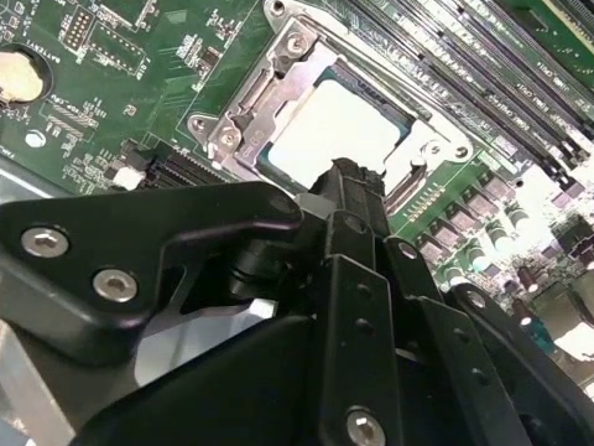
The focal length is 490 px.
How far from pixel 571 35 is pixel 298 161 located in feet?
0.34

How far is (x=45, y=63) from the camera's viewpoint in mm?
190

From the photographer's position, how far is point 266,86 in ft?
0.61

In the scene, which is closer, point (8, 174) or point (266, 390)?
point (266, 390)

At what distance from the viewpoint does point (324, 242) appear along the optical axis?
0.360 ft

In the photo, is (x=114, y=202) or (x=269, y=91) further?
(x=269, y=91)

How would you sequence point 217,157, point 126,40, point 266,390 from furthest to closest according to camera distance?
point 217,157 > point 126,40 > point 266,390

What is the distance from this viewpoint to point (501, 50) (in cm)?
17.8

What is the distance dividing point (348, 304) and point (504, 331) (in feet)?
0.14

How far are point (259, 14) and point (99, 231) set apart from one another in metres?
0.13

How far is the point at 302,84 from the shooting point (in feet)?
0.60

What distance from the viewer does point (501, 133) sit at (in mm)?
196

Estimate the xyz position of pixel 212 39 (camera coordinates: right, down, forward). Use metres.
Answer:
(-0.031, -0.068, 0.183)

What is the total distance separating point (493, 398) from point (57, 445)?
0.210 ft

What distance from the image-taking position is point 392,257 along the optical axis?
118mm

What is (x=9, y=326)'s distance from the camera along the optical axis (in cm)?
6.9

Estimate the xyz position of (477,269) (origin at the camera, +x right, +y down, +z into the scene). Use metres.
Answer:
(0.084, 0.022, 0.227)

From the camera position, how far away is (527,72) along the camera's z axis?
0.597ft

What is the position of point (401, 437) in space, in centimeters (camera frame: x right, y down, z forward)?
(1.4, 2.9, 6.5)

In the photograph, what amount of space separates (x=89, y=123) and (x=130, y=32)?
4.3 cm

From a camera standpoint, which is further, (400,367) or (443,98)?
(443,98)

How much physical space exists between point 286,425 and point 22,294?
0.04 metres

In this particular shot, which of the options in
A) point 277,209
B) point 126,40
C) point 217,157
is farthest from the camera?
point 217,157
